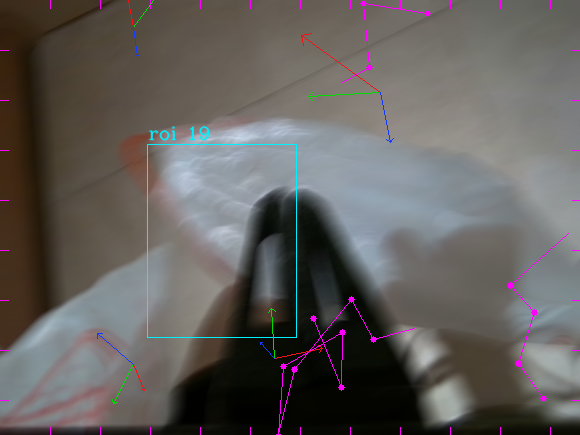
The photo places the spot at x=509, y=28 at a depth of 560 millimeters.
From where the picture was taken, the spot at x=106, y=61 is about 871 millimeters away.
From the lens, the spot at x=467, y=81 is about 570 millimeters away.
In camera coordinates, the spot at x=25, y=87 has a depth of 944 millimeters.
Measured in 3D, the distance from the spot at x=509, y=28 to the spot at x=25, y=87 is 1061 millimeters.
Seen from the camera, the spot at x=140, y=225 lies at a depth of 763 millimeters.
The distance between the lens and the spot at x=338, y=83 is 646 millimeters.
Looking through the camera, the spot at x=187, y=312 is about 692 millimeters away.
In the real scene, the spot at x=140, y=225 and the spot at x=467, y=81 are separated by 623 millimeters, point to point.
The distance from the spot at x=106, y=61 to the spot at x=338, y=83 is 573 millimeters.
